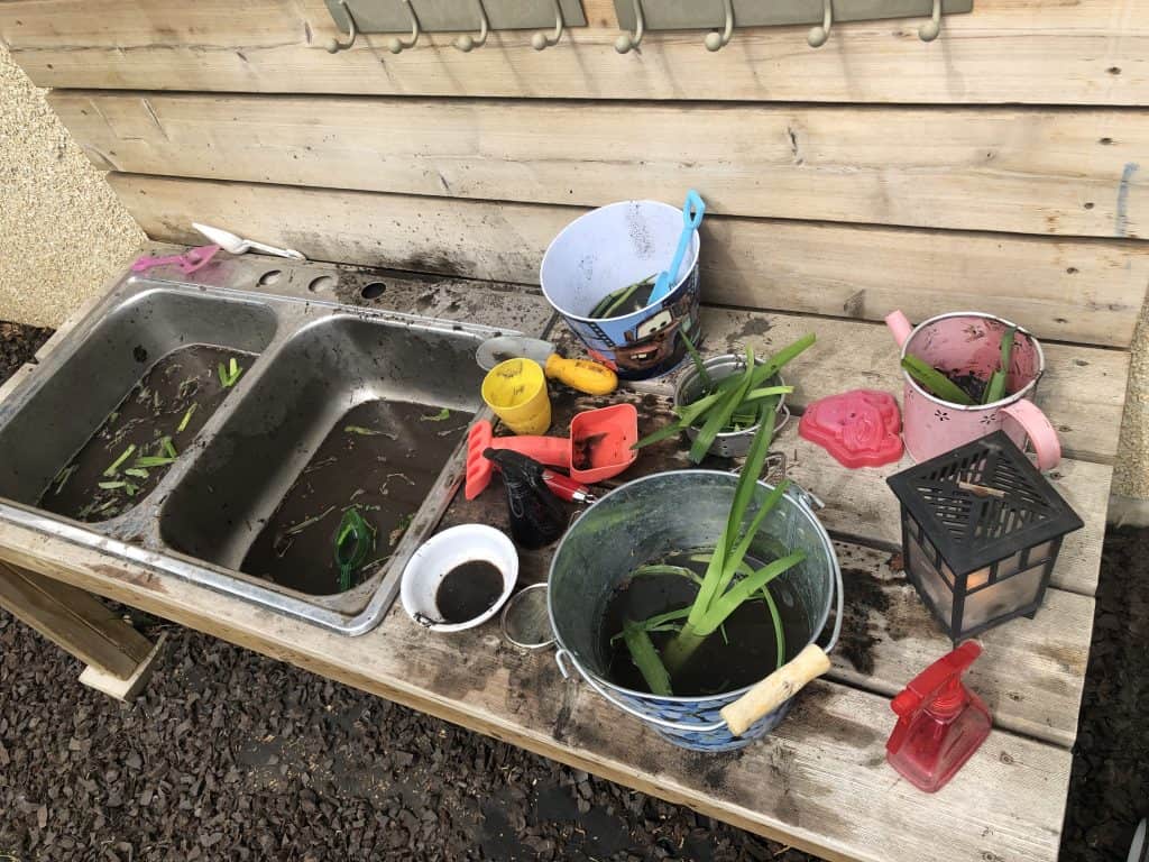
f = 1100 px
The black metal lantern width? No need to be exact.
~156 millimetres
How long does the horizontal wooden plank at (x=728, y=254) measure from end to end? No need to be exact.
~1209 millimetres
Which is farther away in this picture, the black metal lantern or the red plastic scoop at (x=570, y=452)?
the red plastic scoop
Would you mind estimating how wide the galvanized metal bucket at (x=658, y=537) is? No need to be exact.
~276 millimetres
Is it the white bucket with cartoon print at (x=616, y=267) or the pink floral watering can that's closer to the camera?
the pink floral watering can
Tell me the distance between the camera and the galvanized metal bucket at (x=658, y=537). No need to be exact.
~1132 millimetres
